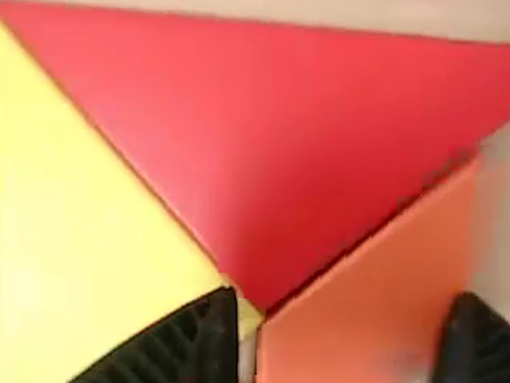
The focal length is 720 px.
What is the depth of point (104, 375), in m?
0.100
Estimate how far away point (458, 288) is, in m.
0.123
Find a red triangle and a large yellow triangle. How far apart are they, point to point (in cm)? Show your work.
Red triangle: pixel (281, 136), depth ≈ 11.8 cm
Large yellow triangle: pixel (94, 259), depth ≈ 12.6 cm
Difference in the image plane ≈ 3.9 cm
Depth difference = 12.6 − 11.8 = 0.8 cm
Straight-line distance = √(difference in the image plane² + depth difference²) = √(3.9² + 0.8²) = 4.0 cm
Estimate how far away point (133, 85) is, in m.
0.118
